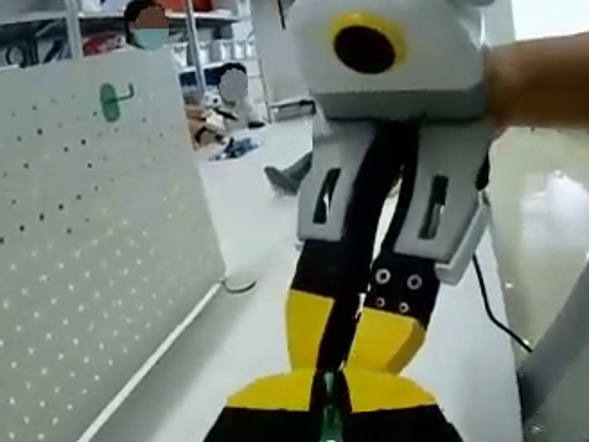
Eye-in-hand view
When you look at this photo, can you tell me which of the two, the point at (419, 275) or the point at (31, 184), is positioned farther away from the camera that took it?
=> the point at (31, 184)
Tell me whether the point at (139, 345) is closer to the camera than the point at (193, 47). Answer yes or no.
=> yes
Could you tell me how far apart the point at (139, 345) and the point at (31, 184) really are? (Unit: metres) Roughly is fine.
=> around 0.23 m
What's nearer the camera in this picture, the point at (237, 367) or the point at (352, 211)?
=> the point at (352, 211)
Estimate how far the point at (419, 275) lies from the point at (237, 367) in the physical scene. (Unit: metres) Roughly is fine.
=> around 0.35 m
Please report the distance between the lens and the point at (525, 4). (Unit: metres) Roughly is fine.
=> around 4.12 m
